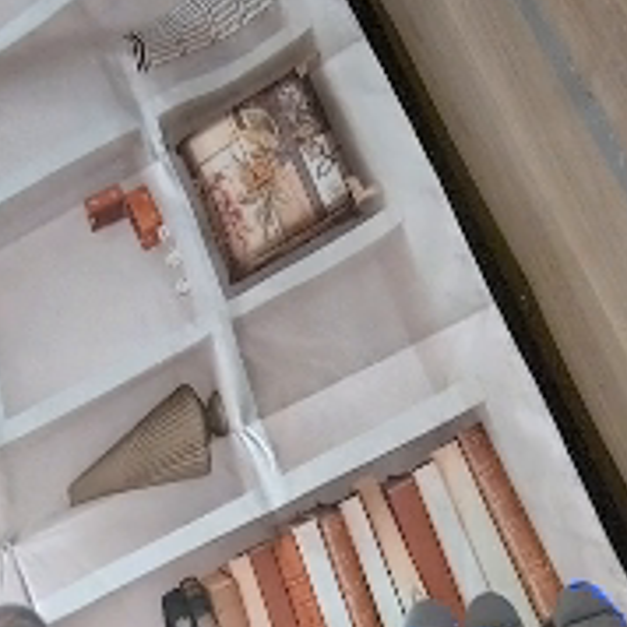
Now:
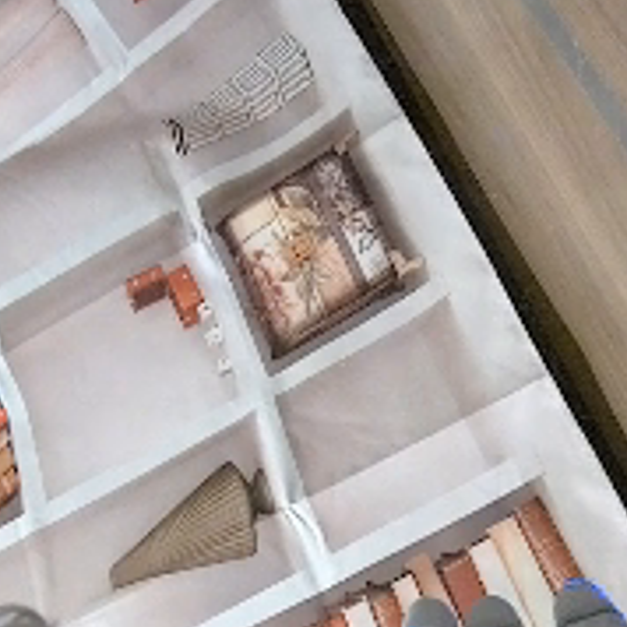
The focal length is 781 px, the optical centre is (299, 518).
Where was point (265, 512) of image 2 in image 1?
[220, 433]
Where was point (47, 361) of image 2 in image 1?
[5, 278]
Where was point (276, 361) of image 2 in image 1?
[234, 284]
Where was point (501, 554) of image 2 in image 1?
[444, 477]
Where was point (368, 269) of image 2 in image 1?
[325, 195]
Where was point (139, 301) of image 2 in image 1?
[98, 220]
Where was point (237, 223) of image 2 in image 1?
[197, 144]
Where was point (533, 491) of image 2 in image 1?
[475, 417]
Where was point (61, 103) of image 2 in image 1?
[20, 12]
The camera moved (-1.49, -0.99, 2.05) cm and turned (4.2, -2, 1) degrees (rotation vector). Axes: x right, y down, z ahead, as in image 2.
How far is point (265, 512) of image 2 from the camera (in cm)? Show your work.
In image 1: (220, 433)
Lens distortion: small, but non-square pixels can throw off triangulation
Estimated depth ~ 55.1 cm
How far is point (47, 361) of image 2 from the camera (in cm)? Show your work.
In image 1: (5, 278)
Lens distortion: small, but non-square pixels can throw off triangulation
Estimated depth ~ 65.5 cm
